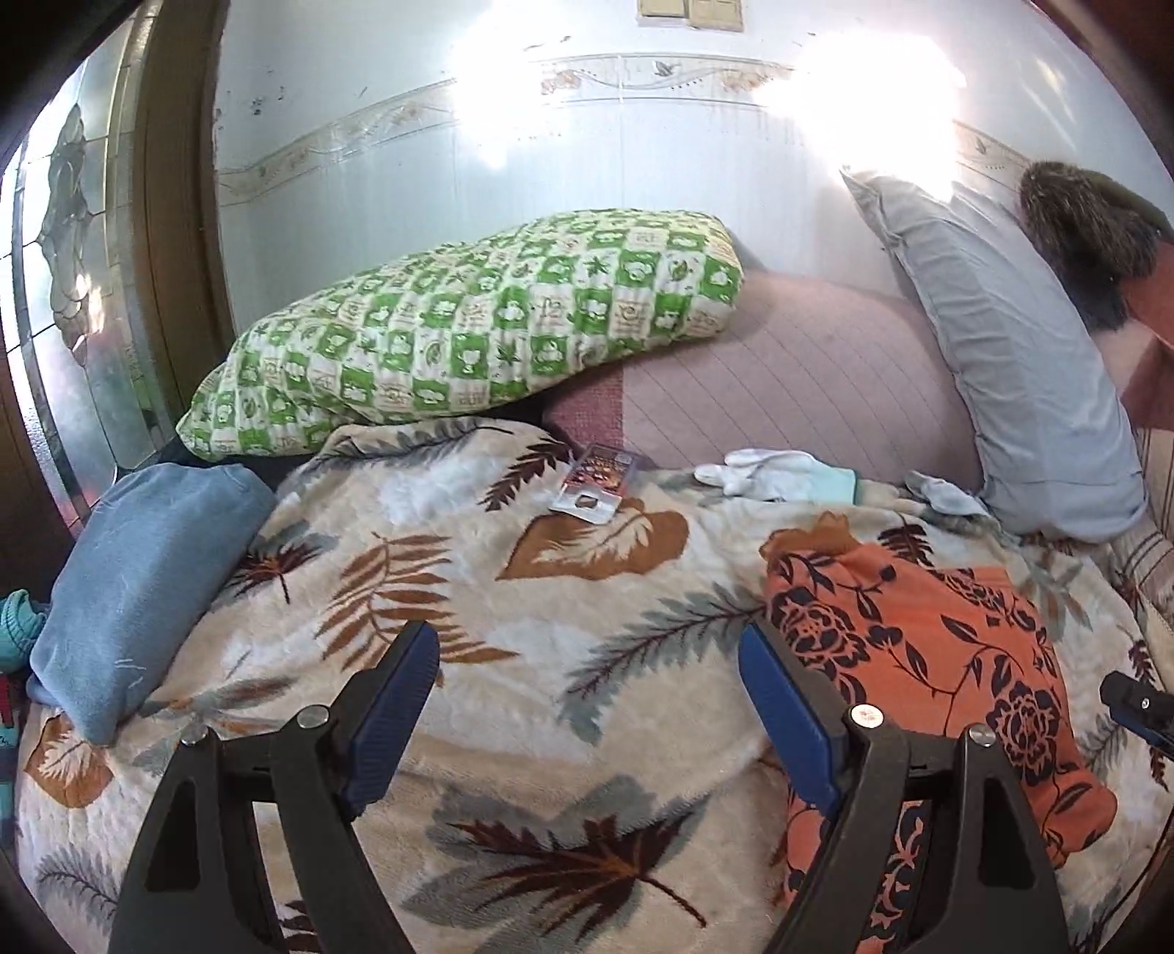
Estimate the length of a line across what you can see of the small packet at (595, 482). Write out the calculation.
Actual span ≈ 5.8 cm
Opposite edges: (569, 473), (624, 493)
Apparent span = √((624 - 569)² + (493 - 473)²) = 59 px
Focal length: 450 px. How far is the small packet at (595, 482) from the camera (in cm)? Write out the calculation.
Depth = focal length × actual span / apparent span = 450 × 5.8 / 59 = 44.2 cm
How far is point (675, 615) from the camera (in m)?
0.31
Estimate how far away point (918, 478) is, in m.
0.39
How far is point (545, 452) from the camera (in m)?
0.47
